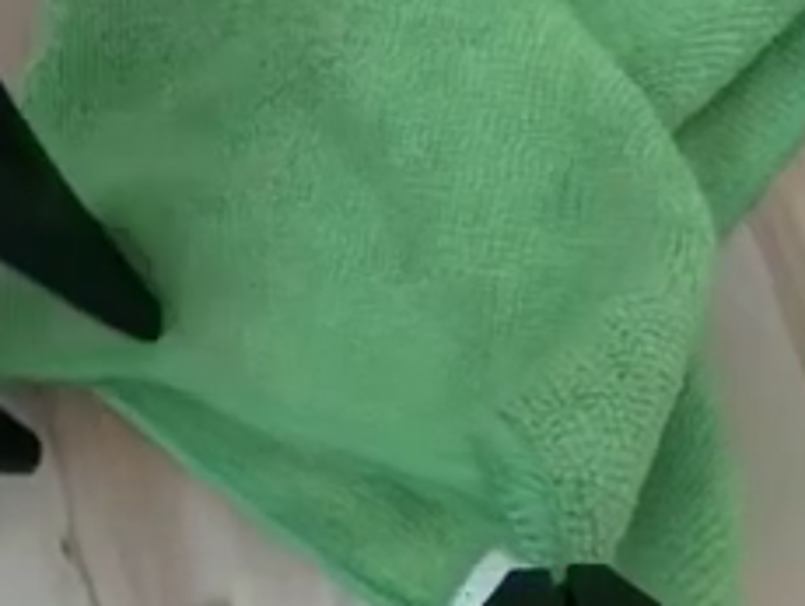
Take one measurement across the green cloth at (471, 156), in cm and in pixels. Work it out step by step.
Actual span: about 16.5 cm
Endpoints: (36, 63), (745, 215)
Span in pixels = sqrt((745 - 36)^2 + (215 - 63)^2) = 725 px
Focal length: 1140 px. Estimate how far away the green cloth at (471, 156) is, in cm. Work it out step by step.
Depth = focal length * actual span / span in pixels = 1140 * 16.5 / 725 = 25.9 cm
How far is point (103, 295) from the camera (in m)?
0.231
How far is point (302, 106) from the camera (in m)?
0.254
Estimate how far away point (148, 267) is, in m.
0.252
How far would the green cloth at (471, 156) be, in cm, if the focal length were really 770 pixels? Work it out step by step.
Depth = focal length * actual span / span in pixels = 770 * 16.5 / 725 = 17.5 cm
